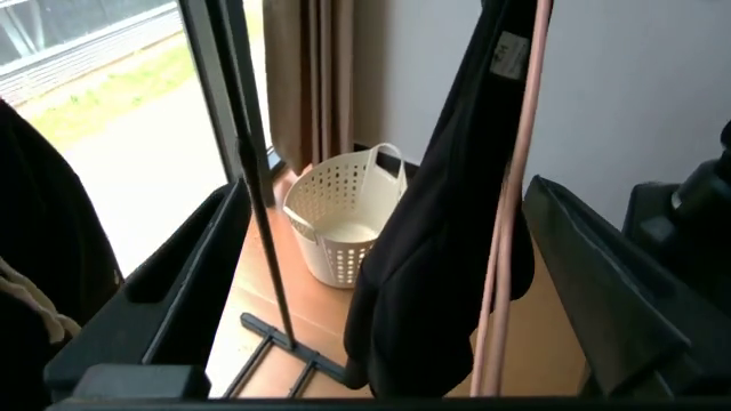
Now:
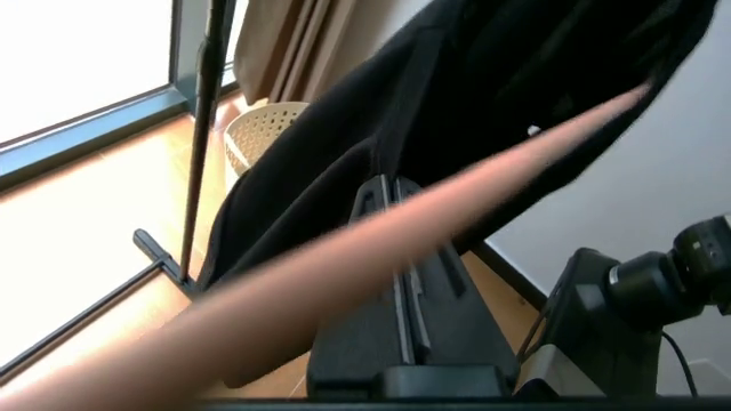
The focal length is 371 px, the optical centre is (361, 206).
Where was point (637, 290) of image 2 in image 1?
[702, 202]
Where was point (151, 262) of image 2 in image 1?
[262, 338]
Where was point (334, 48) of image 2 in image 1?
[349, 99]
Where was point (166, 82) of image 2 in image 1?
[225, 183]
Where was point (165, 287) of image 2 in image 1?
[279, 357]
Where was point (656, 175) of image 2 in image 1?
[719, 80]
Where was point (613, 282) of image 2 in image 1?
[678, 206]
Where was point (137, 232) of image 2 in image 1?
[243, 316]
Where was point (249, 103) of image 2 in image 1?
[298, 174]
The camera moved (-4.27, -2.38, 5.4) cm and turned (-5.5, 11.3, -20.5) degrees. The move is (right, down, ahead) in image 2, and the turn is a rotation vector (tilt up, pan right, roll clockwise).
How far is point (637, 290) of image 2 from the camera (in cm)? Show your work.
Same point in image 1: (702, 202)
Lens distortion: small
With the camera's turn undone = (702, 202) rotated by (5.5, -11.3, 20.5) degrees = (575, 261)
Shift in x = 575 - 637 = -62 px
Pixels from centre = 575 - 361 = 214 px
Depth = (focal length * move right - pixels from centre * move ahead) / shift = (371 * (-4.27) - 214 * 5.4) / (-62) = (-1584.17 - 1155.6) / (-62) = -2739.77 / (-62) = 44.2 cm
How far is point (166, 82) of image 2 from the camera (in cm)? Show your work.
Same point in image 1: (225, 183)
Lens distortion: small
With the camera's turn undone = (225, 183) rotated by (5.5, -11.3, 20.5) degrees = (159, 78)
Shift in x = 159 - 166 = -7 px, too small to triangulate
Depth ≈ 135.2 cm
